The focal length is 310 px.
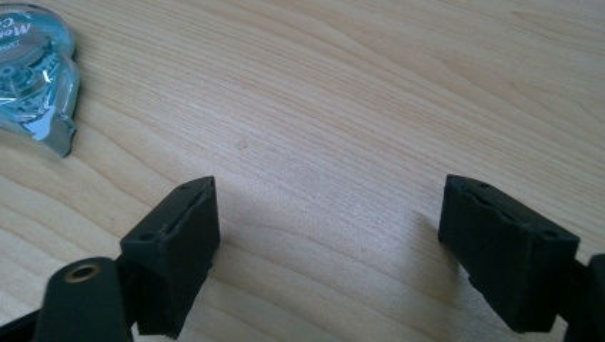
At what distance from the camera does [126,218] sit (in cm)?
10.7

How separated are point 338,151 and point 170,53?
9.7 centimetres

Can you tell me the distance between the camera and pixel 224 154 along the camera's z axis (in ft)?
0.396

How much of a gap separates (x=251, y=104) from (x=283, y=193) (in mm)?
44

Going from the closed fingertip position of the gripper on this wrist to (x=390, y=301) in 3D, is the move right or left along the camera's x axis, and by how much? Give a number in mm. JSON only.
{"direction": "right", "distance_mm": 19}

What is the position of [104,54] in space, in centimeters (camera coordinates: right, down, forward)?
(-9.6, -5.6, 14.9)

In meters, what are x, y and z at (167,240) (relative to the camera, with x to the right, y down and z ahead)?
(-0.025, 0.013, 0.058)

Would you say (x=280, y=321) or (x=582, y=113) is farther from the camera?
(x=582, y=113)

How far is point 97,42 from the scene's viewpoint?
0.154m

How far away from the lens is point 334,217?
10.9 cm

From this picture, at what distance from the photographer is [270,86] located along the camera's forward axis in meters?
0.139

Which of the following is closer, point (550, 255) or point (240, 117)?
point (550, 255)

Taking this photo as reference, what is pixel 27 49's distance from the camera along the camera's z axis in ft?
0.435

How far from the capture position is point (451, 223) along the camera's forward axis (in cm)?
8.7

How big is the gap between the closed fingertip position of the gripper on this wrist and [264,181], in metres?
0.023

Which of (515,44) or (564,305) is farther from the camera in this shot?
(515,44)

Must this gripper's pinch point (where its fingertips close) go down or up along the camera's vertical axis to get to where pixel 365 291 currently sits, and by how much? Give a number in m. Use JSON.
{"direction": "down", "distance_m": 0.032}

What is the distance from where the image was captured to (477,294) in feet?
0.319

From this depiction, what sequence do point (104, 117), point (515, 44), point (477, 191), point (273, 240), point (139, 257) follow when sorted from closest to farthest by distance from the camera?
point (139, 257)
point (477, 191)
point (273, 240)
point (104, 117)
point (515, 44)

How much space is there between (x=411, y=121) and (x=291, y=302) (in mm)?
86

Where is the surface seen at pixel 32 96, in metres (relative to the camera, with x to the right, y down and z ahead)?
(-0.107, -0.029, 0.122)

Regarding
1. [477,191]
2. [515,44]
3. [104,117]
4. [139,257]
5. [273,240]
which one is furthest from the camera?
[515,44]

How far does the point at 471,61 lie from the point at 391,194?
0.086 metres

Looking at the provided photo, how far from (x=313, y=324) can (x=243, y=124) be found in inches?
3.12

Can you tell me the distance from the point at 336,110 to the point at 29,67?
0.130 m

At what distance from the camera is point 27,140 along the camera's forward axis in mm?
123

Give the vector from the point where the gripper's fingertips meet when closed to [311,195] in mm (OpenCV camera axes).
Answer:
(-5, 3, 1)
